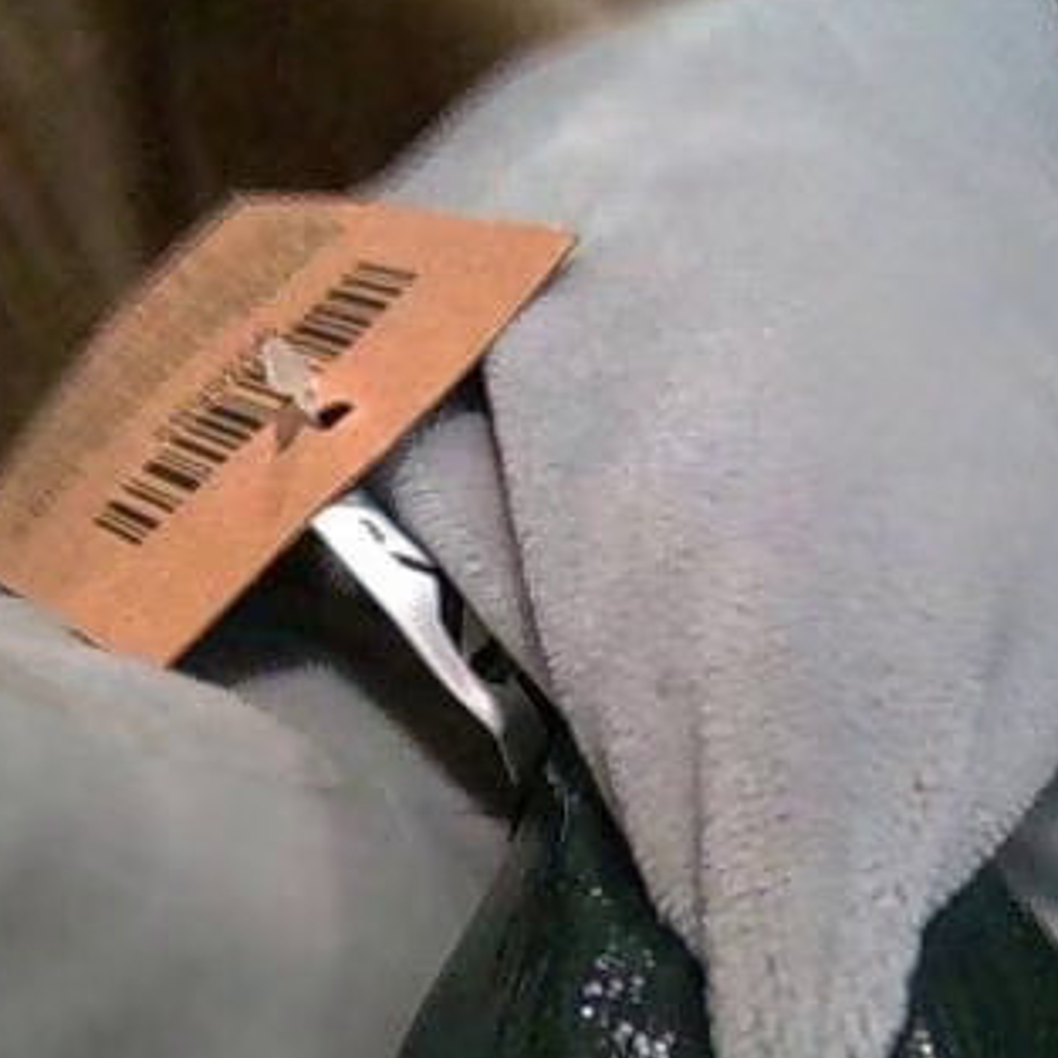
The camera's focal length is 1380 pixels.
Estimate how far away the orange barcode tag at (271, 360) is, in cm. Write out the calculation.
Actual span ≈ 5.2 cm
Endpoints: (29, 600), (421, 214)
Apparent span = √((421 − 29)² + (600 − 214)²) = 550 px
Depth = focal length × actual span / apparent span = 1380 × 5.2 / 550 = 13.0 cm
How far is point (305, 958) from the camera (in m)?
0.100
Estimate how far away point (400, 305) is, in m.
0.122
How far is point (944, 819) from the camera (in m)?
0.072
